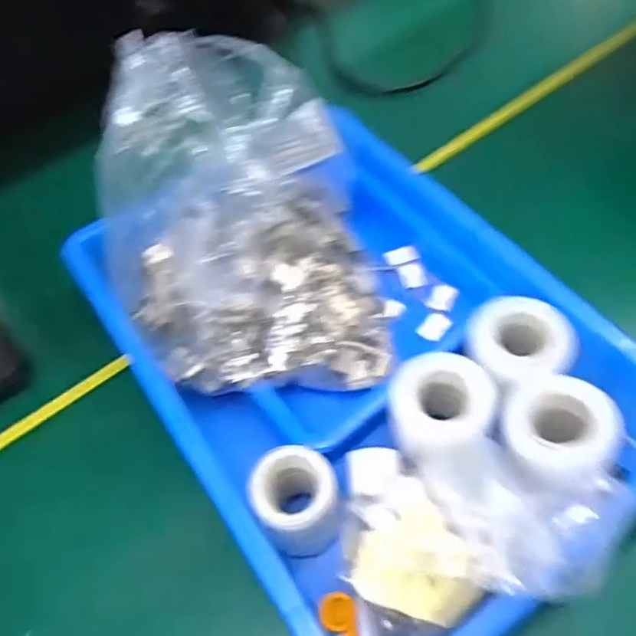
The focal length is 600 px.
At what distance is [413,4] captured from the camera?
81.5cm

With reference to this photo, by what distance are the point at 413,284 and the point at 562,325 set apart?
0.112 m

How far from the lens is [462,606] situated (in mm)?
297

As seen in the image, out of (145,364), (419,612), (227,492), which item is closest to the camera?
(419,612)

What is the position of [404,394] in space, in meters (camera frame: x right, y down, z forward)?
(0.049, 0.043, 0.341)

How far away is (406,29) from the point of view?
2.737 feet

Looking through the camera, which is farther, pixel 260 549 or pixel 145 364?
pixel 145 364

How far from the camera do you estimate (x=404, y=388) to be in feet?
1.123

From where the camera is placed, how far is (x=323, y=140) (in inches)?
14.38

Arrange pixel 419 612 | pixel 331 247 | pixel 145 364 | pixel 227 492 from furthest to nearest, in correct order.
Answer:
pixel 331 247, pixel 145 364, pixel 227 492, pixel 419 612

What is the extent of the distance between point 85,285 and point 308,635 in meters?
0.266

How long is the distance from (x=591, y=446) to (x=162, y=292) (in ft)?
0.902

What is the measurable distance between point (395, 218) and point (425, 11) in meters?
0.507

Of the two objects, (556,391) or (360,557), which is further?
(556,391)

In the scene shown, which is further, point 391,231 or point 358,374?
point 391,231

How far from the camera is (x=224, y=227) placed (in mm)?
390

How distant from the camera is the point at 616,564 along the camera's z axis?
1.088 feet

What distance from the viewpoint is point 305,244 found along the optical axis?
42.9 centimetres

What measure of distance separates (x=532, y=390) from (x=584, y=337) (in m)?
0.055

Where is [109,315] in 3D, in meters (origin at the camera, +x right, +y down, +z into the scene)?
(-0.137, -0.002, 0.395)

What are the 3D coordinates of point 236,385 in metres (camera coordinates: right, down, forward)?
(-0.052, 0.043, 0.387)

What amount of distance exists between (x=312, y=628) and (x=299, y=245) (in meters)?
0.246

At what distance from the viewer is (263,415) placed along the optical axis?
0.388 meters
